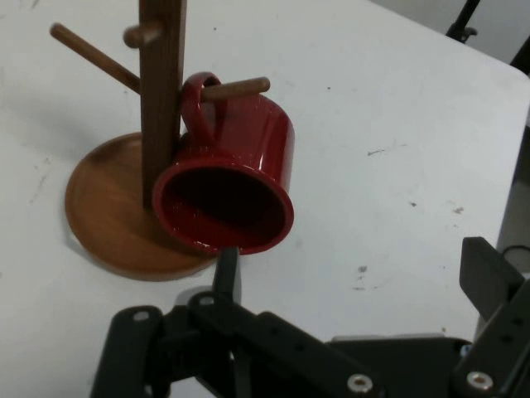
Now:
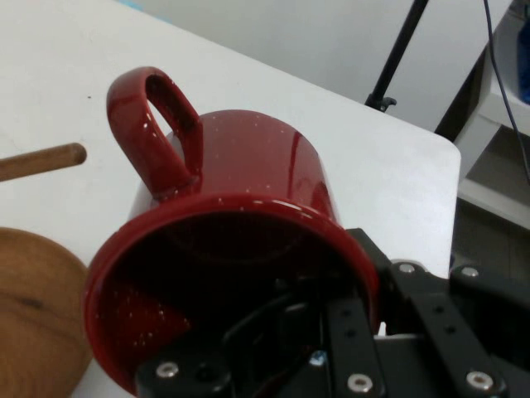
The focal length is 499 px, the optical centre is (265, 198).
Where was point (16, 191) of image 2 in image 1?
hidden
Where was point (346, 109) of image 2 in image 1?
[430, 42]
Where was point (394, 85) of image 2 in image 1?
[476, 15]
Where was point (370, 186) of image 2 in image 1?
[446, 112]
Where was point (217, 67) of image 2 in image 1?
[316, 0]
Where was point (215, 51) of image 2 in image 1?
out of view
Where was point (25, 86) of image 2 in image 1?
hidden
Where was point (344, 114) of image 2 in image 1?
[427, 45]
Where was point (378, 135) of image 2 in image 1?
[457, 66]
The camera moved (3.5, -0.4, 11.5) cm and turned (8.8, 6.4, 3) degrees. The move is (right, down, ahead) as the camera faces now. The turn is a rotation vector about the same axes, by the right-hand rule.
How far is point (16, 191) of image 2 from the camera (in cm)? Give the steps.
In image 1: hidden, so can't triangulate
Depth: about 38.7 cm
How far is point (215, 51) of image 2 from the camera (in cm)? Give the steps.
In image 1: out of view, so can't triangulate
Depth: about 61.2 cm
